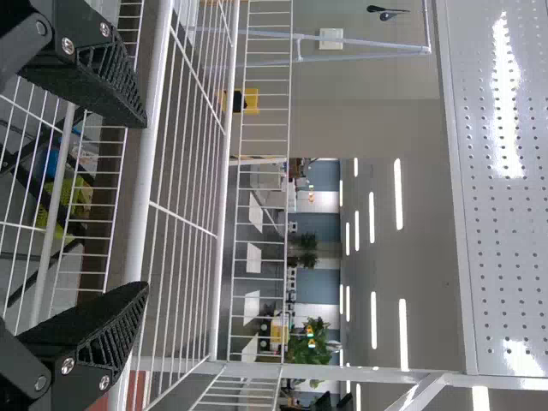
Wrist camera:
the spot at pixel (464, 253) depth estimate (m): 0.5
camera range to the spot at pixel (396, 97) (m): 1.6
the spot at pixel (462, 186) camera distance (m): 0.5
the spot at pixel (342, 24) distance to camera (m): 1.7
